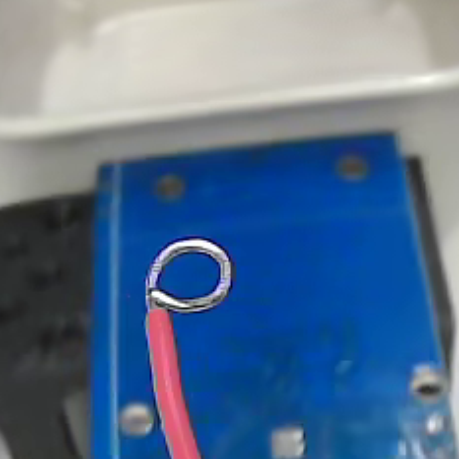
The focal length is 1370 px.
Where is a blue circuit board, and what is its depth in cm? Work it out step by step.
Pixel: (316, 373)
Edge pixels: (93, 352), (437, 318)
Size in the image = √((437 − 93)² + (352 − 318)²) = 346 px
True size ≈ 8.8 cm
Distance = focal length × true size / size in the image = 1370 × 8.8 / 346 = 34.8 cm
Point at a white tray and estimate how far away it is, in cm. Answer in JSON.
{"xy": [32, 44], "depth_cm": 49.6}
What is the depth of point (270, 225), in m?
0.360
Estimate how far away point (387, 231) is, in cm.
36.0
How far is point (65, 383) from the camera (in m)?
0.346
